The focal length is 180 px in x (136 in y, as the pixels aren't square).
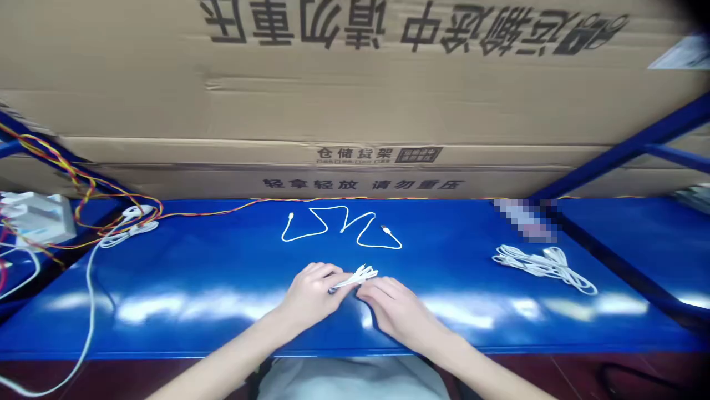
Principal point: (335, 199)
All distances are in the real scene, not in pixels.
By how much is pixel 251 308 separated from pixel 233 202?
1.124 ft

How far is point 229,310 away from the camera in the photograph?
29.8 cm

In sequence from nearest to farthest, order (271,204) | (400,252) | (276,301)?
(276,301)
(400,252)
(271,204)

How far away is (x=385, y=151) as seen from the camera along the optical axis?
13.12 inches

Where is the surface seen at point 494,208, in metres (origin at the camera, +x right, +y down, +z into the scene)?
(0.450, 0.035, 0.497)

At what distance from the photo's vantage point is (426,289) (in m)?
0.330

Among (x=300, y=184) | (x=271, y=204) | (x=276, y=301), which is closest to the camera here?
(x=276, y=301)

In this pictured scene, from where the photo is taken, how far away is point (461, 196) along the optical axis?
19.71 inches

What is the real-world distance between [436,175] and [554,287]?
35.5 centimetres

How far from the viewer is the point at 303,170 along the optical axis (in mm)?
385

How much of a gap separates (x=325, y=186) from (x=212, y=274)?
33.8 centimetres

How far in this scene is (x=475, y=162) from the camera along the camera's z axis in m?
0.376

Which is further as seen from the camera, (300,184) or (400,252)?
(300,184)

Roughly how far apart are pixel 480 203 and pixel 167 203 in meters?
0.884

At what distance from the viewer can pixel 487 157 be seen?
364mm

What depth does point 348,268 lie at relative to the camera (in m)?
0.347

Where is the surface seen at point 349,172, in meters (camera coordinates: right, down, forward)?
(0.032, -0.080, 0.391)

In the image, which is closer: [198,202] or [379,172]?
[379,172]

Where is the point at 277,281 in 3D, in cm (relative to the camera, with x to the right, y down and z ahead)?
(-11.1, 20.8, 33.9)

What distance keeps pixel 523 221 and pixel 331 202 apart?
19.61 inches

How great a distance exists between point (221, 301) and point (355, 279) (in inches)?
9.55

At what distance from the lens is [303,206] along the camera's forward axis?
1.559 ft
